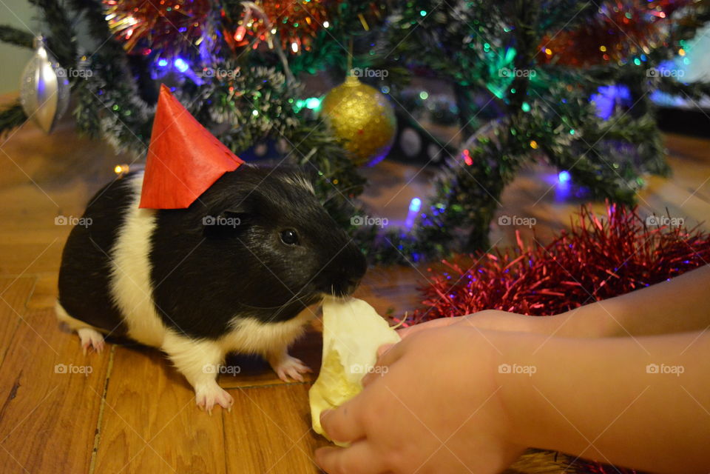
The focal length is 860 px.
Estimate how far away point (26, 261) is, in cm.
72.4
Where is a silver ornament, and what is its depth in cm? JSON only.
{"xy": [44, 88], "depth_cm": 59.8}
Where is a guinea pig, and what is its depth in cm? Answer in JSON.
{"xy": [207, 272], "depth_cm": 52.7}
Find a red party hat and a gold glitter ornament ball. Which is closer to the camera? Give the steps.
Red party hat: pixel (180, 157), depth ≈ 52.5 cm
Gold glitter ornament ball: pixel (361, 120), depth ≈ 71.4 cm
Depths: 52.5 < 71.4
Closer: red party hat
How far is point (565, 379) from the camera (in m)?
0.387
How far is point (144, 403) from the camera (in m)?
0.554
